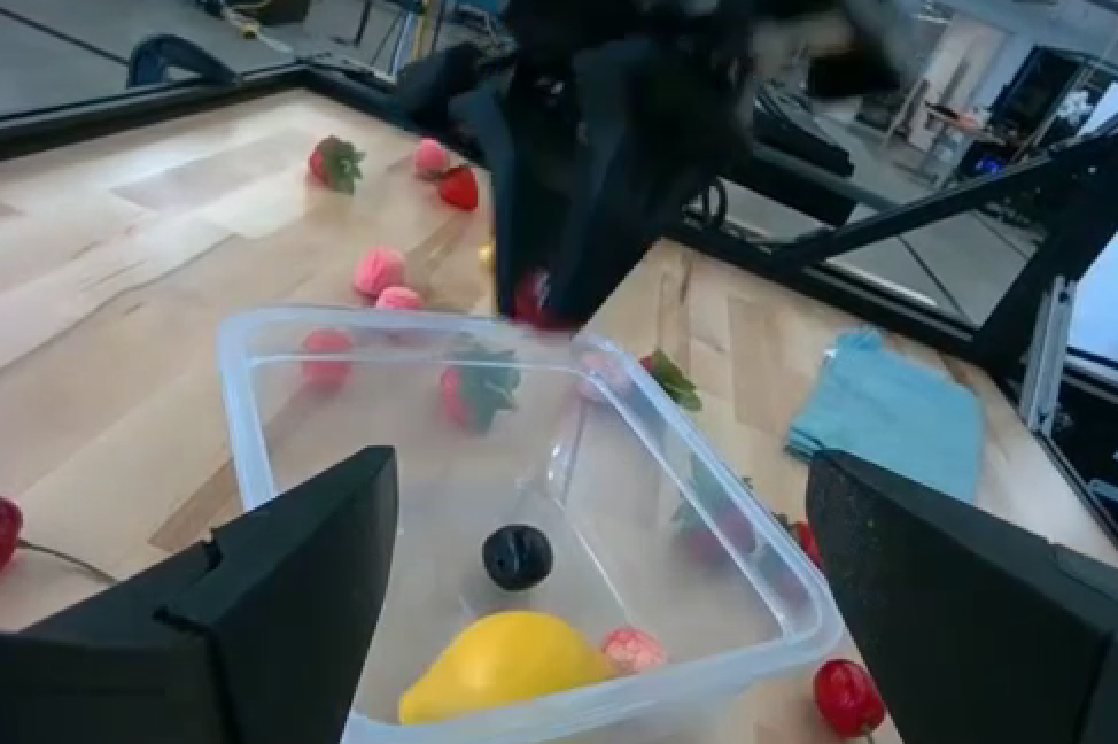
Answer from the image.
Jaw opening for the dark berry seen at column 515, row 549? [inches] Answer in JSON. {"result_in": 1.1}
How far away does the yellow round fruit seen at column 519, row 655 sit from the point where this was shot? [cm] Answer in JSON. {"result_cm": 20.7}
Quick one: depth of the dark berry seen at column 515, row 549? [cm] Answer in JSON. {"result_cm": 28.9}
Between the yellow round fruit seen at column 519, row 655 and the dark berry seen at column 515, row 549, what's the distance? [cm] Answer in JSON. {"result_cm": 8.2}
